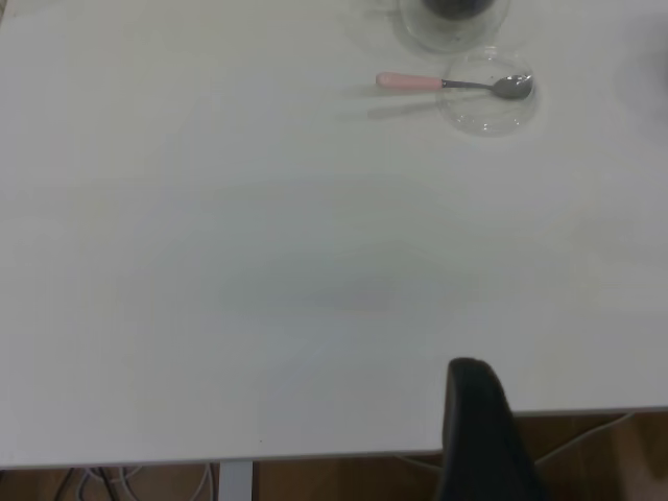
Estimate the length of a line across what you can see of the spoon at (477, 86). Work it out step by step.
Physical size ~ 13.6 cm
Opposite edges: (378, 85), (531, 87)
Size in the image = sqrt((531 - 378)**2 + (87 - 85)**2) = 153 px
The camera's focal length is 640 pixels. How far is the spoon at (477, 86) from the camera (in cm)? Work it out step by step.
Distance from the camera = focal length * physical size / size in the image = 640 * 13.6 / 153 = 56.9 cm
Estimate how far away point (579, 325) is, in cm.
48.0
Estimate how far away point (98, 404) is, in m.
0.462
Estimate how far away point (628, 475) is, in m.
1.119
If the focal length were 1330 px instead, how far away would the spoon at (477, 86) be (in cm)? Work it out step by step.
Distance from the camera = focal length * physical size / size in the image = 1330 * 13.6 / 153 = 118.2 cm
